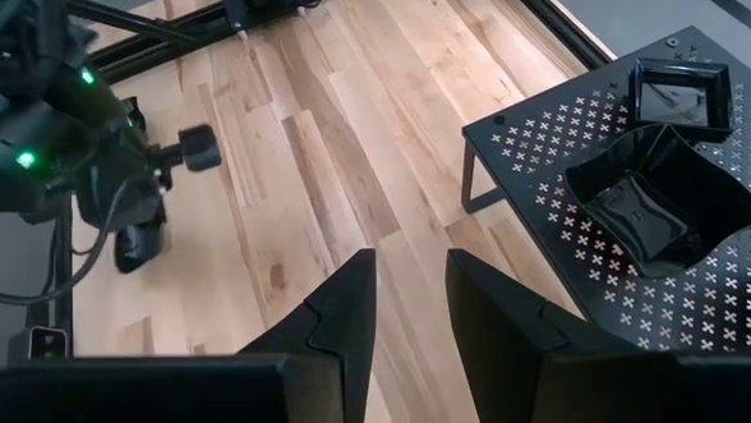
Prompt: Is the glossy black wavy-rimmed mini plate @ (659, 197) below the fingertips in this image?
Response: no

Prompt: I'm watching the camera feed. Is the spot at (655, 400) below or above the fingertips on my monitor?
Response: below

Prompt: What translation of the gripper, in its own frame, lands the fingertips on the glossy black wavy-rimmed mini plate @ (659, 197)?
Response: right: 18.8 cm, down: 4.9 cm, forward: 17.5 cm

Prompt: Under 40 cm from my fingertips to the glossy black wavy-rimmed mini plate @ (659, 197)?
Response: yes

